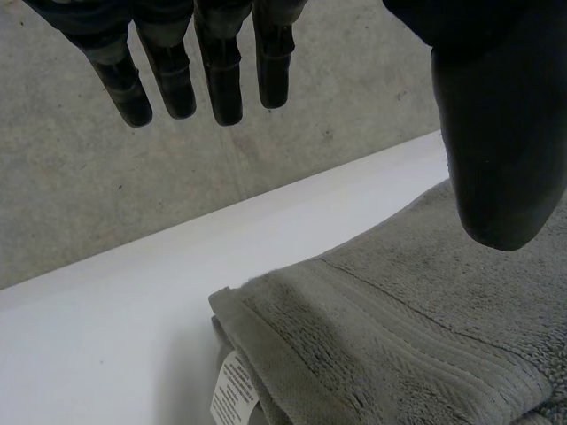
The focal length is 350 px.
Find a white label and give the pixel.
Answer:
(233,393)

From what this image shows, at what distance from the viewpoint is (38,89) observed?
0.54 metres

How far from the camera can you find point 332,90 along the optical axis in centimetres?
73.2

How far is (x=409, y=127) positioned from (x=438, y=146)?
0.15 metres

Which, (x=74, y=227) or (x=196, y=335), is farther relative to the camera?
(x=74, y=227)

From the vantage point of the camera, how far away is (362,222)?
40.6cm

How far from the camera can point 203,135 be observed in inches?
25.69

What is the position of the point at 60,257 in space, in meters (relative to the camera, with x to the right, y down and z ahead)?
(-0.391, 0.073, 0.602)

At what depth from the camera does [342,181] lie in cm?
62.3

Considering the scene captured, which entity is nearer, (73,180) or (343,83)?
(73,180)

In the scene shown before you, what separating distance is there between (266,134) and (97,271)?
15.38 inches

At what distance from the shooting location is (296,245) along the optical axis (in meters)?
0.40

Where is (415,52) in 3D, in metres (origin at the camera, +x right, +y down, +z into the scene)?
(0.301, -0.373, 0.791)

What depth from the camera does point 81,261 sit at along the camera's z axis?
23.88 inches

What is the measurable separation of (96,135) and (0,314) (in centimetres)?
30.4

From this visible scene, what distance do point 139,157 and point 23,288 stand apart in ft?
0.92

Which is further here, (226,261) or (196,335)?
(226,261)

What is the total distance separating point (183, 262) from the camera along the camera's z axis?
44.3 cm
